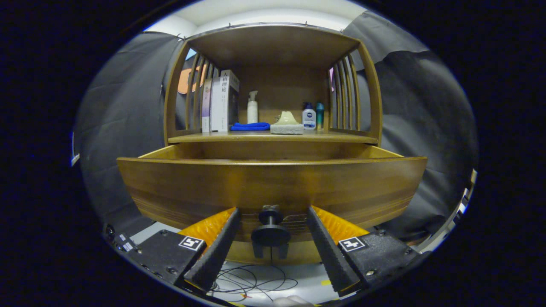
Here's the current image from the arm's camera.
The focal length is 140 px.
[request] What distance separates the spot at pixel (346, 234) from the camera? Report lengths in meters.
[reply] 0.079
[request] the drawer at (273, 183) vs the spot at pixel (341, 105), which is further away
[reply] spot at pixel (341, 105)
[request] Compute the depth of the spot at pixel (212, 108) in camera coordinates. Report lengths in meters.
[reply] 0.426
